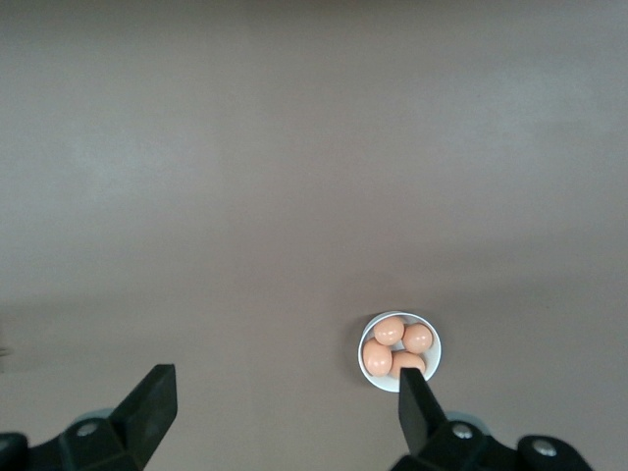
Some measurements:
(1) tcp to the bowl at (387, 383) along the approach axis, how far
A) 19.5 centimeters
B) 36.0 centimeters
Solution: B
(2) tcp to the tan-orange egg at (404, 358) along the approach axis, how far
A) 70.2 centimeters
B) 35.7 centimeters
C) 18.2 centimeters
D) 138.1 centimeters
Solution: B
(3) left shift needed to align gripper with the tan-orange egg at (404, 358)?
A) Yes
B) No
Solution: B
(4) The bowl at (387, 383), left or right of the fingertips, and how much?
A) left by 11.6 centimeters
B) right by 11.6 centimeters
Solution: B
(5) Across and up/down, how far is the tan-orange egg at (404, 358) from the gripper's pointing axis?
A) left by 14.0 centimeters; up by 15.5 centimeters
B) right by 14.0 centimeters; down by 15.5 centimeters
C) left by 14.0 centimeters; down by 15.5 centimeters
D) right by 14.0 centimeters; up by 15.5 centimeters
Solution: B
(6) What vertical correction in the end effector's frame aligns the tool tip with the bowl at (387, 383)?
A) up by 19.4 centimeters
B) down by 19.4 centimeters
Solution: B
